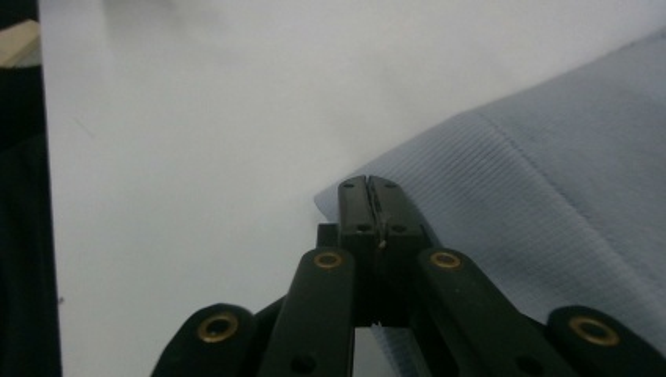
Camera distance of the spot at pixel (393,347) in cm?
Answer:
8.2 centimeters
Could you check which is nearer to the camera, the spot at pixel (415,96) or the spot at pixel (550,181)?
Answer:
The spot at pixel (550,181)
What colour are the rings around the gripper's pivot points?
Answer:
Brass or gold
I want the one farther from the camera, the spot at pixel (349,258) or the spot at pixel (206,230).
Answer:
The spot at pixel (206,230)
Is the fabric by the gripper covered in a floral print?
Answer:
No, the fabric has no floral print; it is plain with fine ribbed lines on part of it.
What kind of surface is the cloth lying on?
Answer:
It is lying on a plain, smooth white surface that looks like a tabletop.
